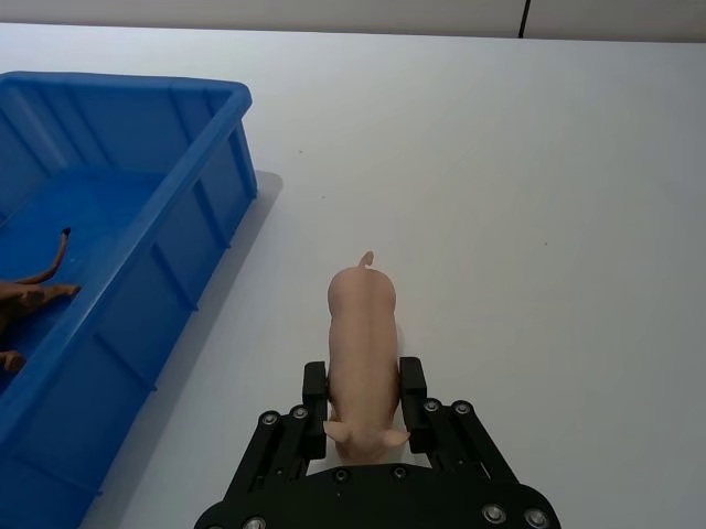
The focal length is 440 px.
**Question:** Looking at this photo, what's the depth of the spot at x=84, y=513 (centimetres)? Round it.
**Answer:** Roughly 17 centimetres.

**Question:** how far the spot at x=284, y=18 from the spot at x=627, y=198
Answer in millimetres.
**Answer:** Roughly 388 millimetres.

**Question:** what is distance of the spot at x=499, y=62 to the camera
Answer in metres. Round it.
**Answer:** Looks like 0.39 metres.

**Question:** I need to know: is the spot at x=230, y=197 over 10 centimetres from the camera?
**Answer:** Yes.

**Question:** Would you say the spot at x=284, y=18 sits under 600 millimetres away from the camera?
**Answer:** Yes.

